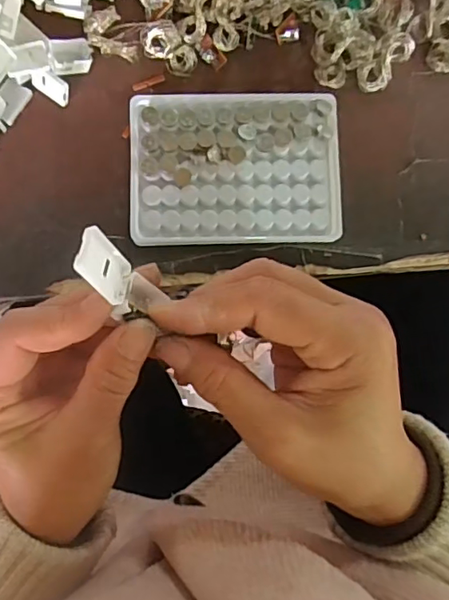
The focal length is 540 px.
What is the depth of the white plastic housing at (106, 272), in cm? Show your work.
Edges: (79, 246), (132, 309)
Real size ≈ 3.1 cm
Size in pixels = sqrt((132 - 79)^2 + (309 - 246)^2) = 82 px
Distance from the camera = focal length * real size / size in pixels = 540 * 3.1 / 82 = 20.4 cm
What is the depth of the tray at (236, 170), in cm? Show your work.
Edges: (130, 168), (339, 168)
Real size ≈ 13.3 cm
Size in pixels = 339 - 130 = 209 px
Distance from the camera = focal length * real size / size in pixels = 540 * 13.3 / 209 = 34.4 cm
